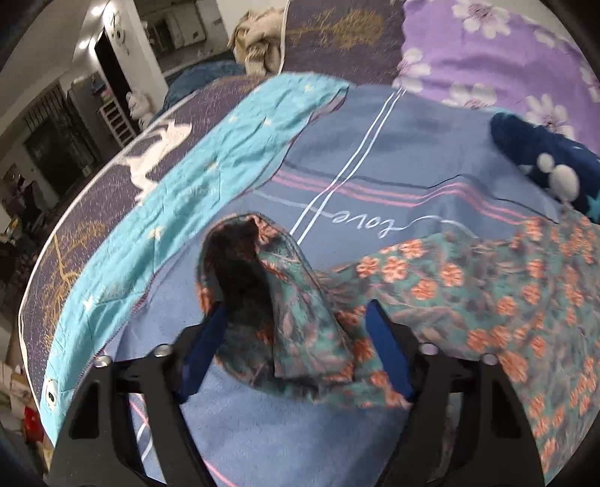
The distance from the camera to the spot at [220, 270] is 4.8 inches.
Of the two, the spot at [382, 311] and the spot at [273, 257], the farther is the spot at [273, 257].
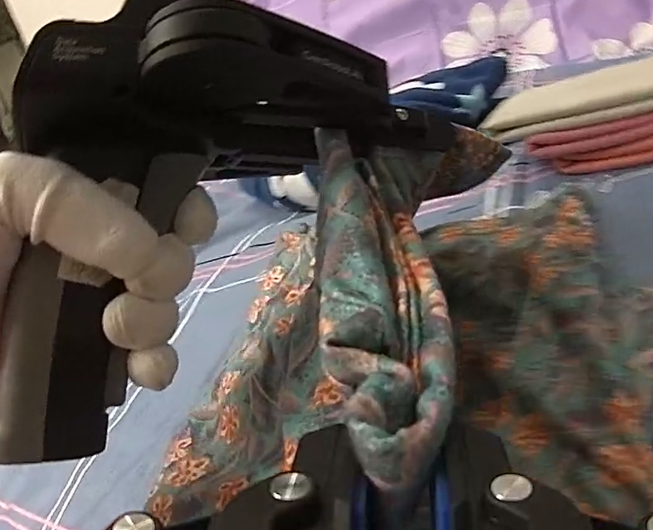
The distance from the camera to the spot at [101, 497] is 10.9 inches.
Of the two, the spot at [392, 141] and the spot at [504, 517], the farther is the spot at [392, 141].
